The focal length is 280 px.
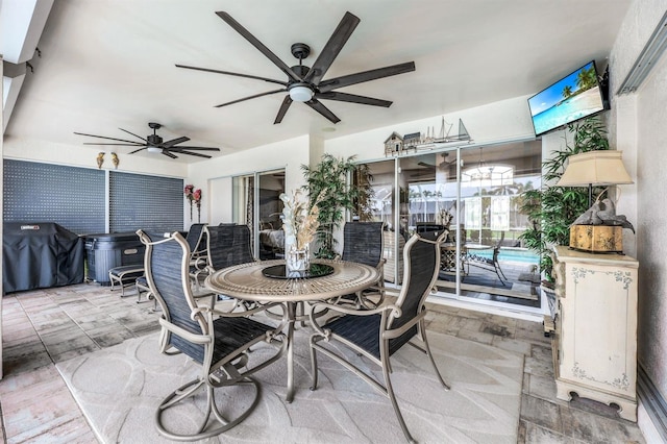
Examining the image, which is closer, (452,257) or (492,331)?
(492,331)

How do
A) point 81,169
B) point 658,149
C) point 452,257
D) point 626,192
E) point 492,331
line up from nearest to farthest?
1. point 658,149
2. point 626,192
3. point 492,331
4. point 452,257
5. point 81,169

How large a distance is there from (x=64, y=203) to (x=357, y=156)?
236 inches

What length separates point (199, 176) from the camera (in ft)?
24.4

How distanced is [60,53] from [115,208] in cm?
472

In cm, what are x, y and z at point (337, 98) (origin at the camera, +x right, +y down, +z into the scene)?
(3, -117, 264)

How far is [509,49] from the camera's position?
2531 mm

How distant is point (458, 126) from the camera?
4.00 meters

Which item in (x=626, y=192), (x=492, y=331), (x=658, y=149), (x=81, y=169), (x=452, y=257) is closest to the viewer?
(x=658, y=149)

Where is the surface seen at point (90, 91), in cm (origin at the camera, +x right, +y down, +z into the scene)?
(-291, -157, 334)

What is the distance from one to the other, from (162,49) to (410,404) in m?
3.49

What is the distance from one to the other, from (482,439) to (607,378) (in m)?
0.95

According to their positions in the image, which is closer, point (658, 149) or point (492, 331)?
point (658, 149)

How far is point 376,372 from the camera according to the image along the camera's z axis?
2191 mm

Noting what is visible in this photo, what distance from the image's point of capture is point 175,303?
1540 mm

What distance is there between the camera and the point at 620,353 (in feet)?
5.62

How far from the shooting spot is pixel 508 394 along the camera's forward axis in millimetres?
1924

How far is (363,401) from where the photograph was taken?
1846 millimetres

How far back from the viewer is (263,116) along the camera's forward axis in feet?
13.8

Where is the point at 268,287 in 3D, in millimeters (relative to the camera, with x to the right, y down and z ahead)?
(-423, 423, 1812)

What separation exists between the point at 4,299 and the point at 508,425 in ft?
21.5

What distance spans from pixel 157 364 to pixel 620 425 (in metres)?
3.19

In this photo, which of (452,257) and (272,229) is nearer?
(452,257)
